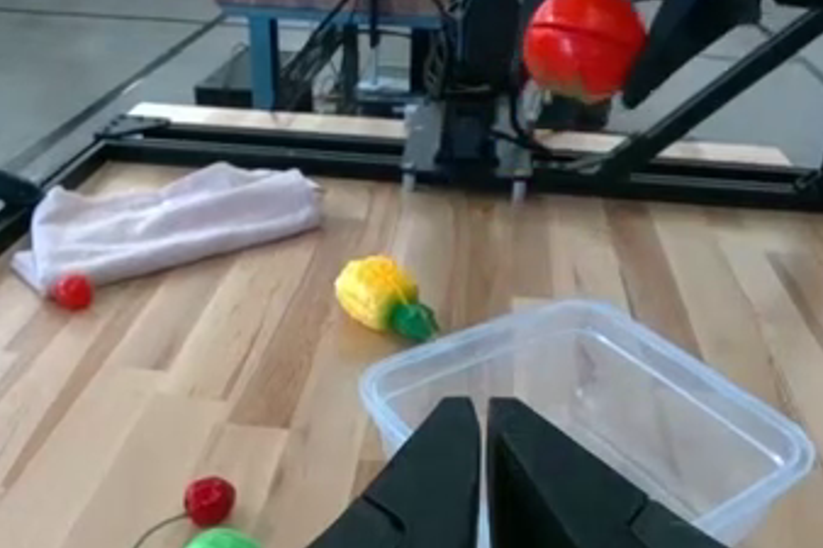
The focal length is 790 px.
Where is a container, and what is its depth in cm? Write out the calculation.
Location: (700, 444)
Endpoints: (400, 354), (812, 461)
Size in pixels = √((812 − 400)² + (461 − 354)²) = 426 px
True size ≈ 20.7 cm
Depth = focal length × true size ÷ size in pixels = 790 × 20.7 ÷ 426 = 38.4 cm
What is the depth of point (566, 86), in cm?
32.6
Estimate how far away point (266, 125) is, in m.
0.88
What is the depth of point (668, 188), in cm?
76.9
